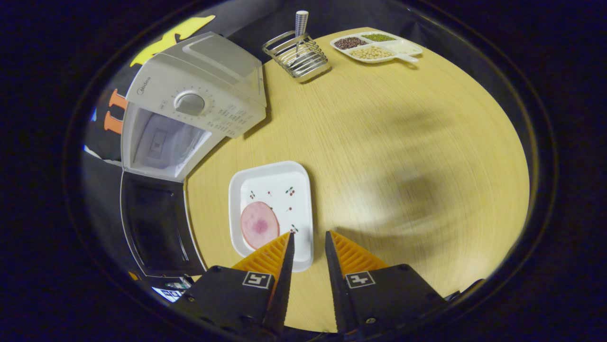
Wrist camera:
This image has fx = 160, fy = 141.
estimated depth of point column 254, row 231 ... 207 mm
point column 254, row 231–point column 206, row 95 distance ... 228 mm
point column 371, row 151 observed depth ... 154 mm
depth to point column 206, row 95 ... 138 mm
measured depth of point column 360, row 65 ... 176 mm
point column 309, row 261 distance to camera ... 154 mm
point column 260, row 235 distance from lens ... 201 mm
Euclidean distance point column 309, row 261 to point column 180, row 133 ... 431 mm
